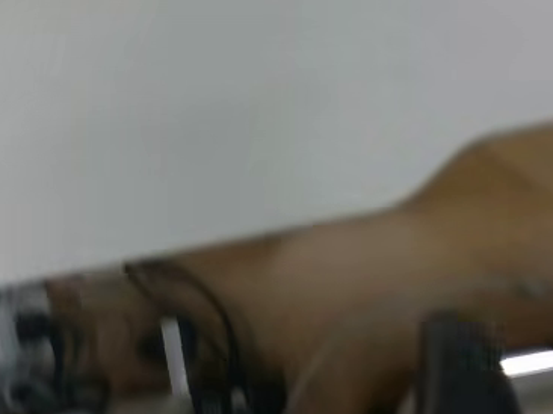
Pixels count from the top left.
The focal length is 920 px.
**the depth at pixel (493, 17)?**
42.8 centimetres from the camera.

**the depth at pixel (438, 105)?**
42.5 centimetres from the camera.

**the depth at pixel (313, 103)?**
42.4 centimetres from the camera.

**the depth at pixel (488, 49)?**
42.7 centimetres from the camera.

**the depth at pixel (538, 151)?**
92.3 centimetres from the camera.

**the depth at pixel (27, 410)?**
85.8 centimetres from the camera.

